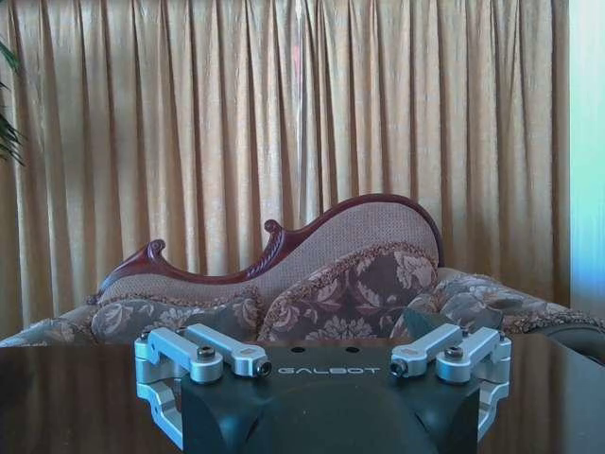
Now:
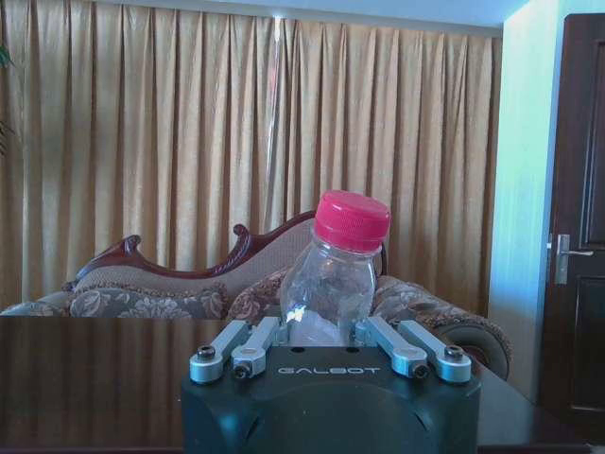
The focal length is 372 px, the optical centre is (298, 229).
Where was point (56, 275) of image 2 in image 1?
[85, 289]
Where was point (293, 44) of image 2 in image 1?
[317, 17]
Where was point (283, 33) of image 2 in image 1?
[304, 6]
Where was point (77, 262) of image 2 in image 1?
[105, 273]
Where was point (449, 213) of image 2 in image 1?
[510, 191]
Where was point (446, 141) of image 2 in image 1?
[501, 108]
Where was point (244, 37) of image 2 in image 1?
[262, 15]
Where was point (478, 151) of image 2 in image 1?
[541, 116]
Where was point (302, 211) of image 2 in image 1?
[339, 200]
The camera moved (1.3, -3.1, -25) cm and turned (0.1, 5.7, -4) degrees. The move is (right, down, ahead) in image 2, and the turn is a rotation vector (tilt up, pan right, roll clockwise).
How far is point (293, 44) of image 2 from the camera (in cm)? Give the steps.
Same point in image 1: (317, 17)
Lens distortion: small
With the camera's turn undone = (317, 17) rotated by (-0.1, -5.7, 4) degrees = (295, 19)
Shift in y = 19 - 44 = -25 px
Pixels from centre = 19 - 229 = -210 px
Depth = (focal length * move down - pixels from centre * move ahead) / shift = (372 * (-3.1) - (-210) * (-25)) / (-25) = (-1153.2 - 5250) / (-25) = -6403.2 / (-25) = 256.1 cm
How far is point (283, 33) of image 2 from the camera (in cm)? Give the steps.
Same point in image 1: (304, 6)
Lens distortion: small
With the camera's turn undone = (304, 6) rotated by (-0.1, -5.7, 4) degrees = (283, 6)
Shift in y = 6 - 33 = -27 px
Pixels from centre = 6 - 229 = -223 px
Depth = (focal length * move down - pixels from centre * move ahead) / shift = (372 * (-3.1) - (-223) * (-25)) / (-27) = (-1153.2 - 5575) / (-27) = -6728.2 / (-27) = 249.2 cm
